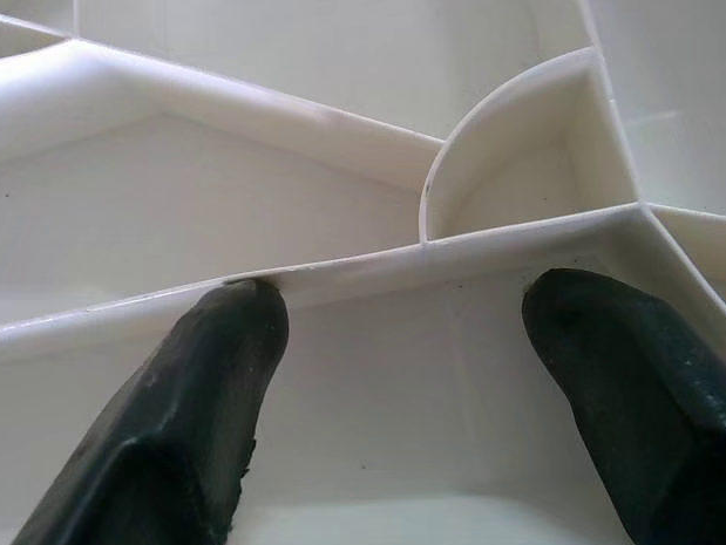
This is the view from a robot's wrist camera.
| the point at [658, 489] range from camera | 61 millimetres |
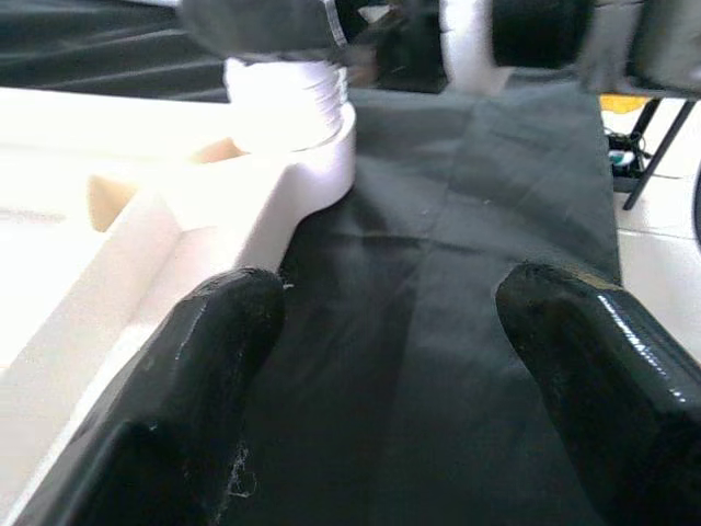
| the point at [505, 506] range from camera | 138 millimetres |
